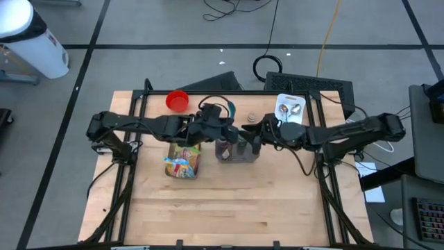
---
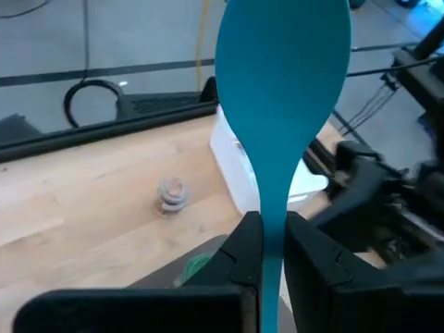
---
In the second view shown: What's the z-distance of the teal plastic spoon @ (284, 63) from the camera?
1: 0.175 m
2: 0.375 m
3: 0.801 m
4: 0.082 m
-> 4: 0.082 m
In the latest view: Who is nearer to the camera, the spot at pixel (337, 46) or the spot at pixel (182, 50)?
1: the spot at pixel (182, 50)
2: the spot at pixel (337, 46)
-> 2: the spot at pixel (337, 46)
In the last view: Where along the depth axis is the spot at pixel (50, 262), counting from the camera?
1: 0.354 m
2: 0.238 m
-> 1: 0.354 m
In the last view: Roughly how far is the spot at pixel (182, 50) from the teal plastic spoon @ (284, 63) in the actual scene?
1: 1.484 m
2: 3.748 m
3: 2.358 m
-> 3: 2.358 m
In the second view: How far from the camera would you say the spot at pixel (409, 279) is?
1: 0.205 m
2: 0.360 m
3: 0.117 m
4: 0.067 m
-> 3: 0.117 m
